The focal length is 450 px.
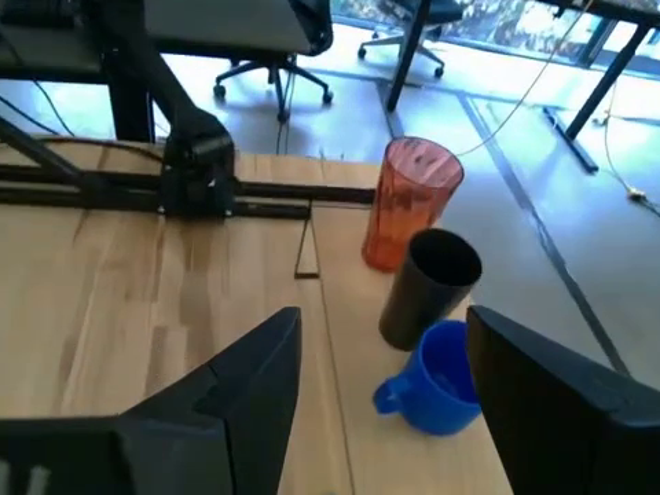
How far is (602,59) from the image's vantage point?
422.8 cm

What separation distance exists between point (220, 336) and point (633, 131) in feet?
14.075

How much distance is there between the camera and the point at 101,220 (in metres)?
0.721

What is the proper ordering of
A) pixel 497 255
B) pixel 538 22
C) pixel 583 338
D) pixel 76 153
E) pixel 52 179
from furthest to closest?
pixel 538 22 → pixel 497 255 → pixel 583 338 → pixel 76 153 → pixel 52 179

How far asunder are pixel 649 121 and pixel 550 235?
244.5 centimetres

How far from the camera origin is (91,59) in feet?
3.001

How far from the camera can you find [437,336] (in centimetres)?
43.4

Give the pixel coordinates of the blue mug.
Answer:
[439,378]

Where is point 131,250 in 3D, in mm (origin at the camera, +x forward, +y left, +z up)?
(695, 305, -5)

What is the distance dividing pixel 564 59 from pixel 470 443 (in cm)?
468.0

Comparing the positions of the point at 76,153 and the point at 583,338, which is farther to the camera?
the point at 583,338

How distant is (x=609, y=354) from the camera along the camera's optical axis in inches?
78.62

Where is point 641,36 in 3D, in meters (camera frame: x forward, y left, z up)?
(2.619, -1.892, 1.282)

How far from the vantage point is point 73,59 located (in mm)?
904

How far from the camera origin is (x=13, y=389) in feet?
1.728

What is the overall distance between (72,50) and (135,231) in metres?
0.479

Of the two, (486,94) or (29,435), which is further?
(486,94)

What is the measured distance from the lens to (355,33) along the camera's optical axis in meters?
3.754
